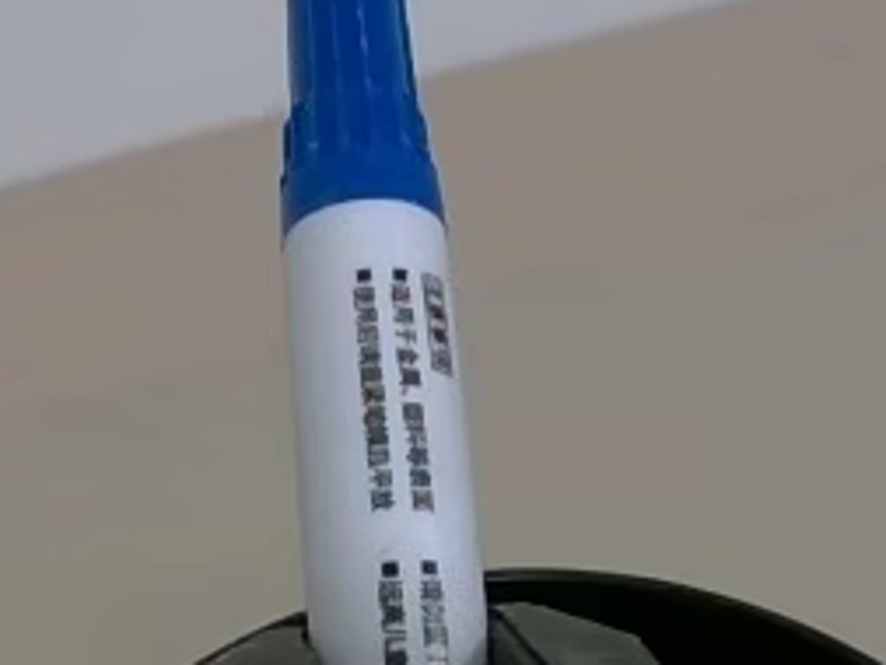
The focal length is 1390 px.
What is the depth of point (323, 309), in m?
0.10
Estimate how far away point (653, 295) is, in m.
0.40
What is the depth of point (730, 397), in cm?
35.6
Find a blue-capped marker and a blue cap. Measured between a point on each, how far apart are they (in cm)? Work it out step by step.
Blue-capped marker: at (390, 533), depth ≈ 9.6 cm
Blue cap: at (351, 124), depth ≈ 11.1 cm
Gap in the image plane ≈ 3.3 cm
Depth gap = 11.1 - 9.6 = 1.5 cm
Distance = √(gap in the image plane² + depth gap²) = √(3.3² + 1.5²) = 3.6 cm
